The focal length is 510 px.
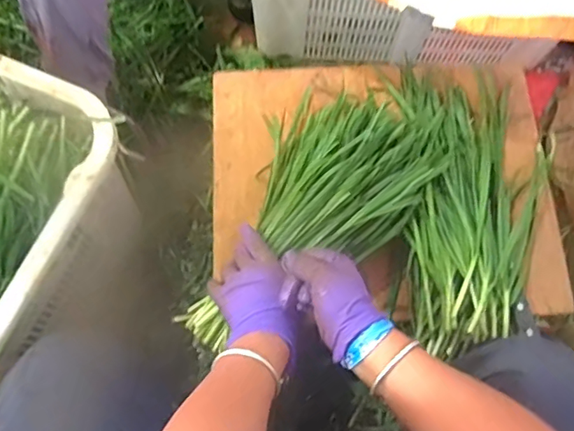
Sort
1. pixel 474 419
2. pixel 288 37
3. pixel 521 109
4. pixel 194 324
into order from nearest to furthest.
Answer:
pixel 474 419 → pixel 194 324 → pixel 521 109 → pixel 288 37

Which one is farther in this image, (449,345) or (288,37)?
(288,37)

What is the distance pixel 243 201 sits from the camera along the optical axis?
0.68 metres

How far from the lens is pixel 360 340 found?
45.0 centimetres

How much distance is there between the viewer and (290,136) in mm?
689

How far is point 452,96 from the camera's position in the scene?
722 mm

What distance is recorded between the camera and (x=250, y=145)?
710mm

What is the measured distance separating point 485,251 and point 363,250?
144 millimetres

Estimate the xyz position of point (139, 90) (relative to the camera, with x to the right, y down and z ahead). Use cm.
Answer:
(-29.7, -25.3, 103.5)

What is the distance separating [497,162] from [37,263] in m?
0.58

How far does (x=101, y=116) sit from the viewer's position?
61.9cm

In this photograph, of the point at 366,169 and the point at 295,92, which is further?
the point at 295,92

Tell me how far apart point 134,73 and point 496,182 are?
0.73 metres

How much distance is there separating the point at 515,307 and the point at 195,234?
54.1 centimetres

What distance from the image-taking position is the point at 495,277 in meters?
0.61

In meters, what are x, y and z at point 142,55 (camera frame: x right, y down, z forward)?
(-0.295, -0.326, 1.044)

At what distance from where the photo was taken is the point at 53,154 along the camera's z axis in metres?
0.62

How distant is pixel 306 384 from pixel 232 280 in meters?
0.25

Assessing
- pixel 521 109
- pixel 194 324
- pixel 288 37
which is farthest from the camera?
pixel 288 37

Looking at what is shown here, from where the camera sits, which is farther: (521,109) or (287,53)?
(287,53)

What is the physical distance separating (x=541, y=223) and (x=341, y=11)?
52.0 centimetres

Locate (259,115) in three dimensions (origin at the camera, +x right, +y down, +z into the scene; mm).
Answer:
(-39, -143, 730)

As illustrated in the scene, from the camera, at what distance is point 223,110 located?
737mm
